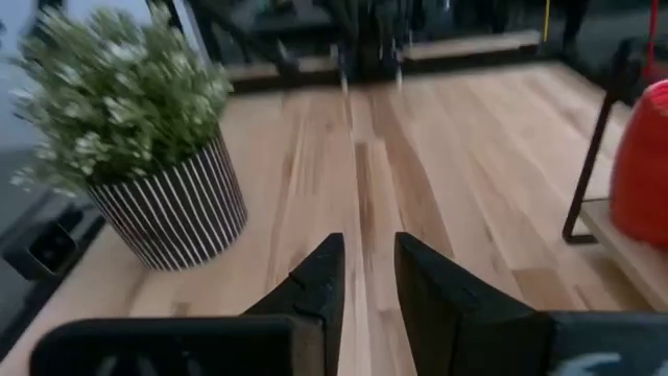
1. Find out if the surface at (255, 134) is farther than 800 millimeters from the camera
No
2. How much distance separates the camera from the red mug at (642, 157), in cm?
22.9 centimeters
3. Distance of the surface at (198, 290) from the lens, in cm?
32.6 centimeters
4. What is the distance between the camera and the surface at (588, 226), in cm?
29.3 centimeters
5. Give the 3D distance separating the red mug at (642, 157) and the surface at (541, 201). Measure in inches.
5.8 inches
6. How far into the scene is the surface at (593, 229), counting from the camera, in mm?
285 millimeters
